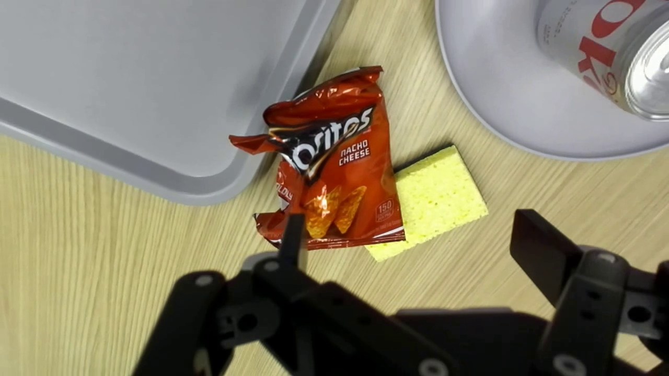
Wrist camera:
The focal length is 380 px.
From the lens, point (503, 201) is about 338 mm away.
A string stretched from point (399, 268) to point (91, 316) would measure 351 mm.
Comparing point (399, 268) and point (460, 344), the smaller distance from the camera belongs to point (460, 344).
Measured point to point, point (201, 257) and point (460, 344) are 341 mm apart.
